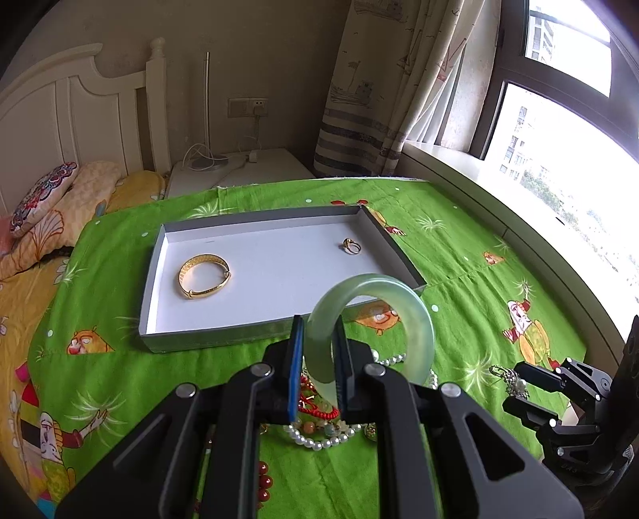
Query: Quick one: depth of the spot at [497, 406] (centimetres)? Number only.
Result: 17.5
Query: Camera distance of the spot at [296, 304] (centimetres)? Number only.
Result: 25.0
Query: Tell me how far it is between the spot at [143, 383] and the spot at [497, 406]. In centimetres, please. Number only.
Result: 34.8
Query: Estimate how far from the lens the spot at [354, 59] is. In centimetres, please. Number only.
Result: 61.9
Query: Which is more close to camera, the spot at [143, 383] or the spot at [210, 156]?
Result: spot at [143, 383]
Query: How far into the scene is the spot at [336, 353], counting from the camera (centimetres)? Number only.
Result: 9.5
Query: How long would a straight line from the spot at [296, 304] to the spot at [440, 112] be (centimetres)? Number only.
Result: 78.8
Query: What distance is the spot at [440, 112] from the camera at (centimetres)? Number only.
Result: 63.2
